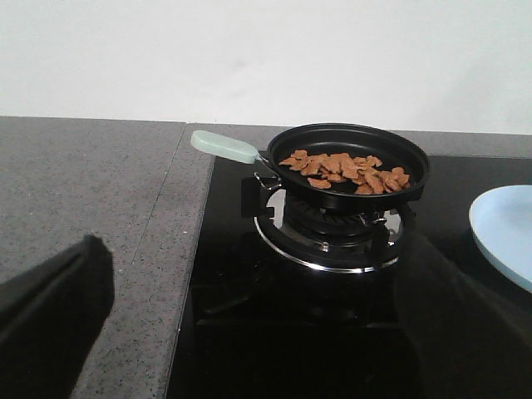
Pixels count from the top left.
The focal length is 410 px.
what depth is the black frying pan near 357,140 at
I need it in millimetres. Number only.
489
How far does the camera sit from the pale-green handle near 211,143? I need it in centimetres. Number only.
36.9
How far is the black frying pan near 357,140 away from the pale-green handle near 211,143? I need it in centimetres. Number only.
19.9
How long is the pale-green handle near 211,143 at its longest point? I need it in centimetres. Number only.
6.5
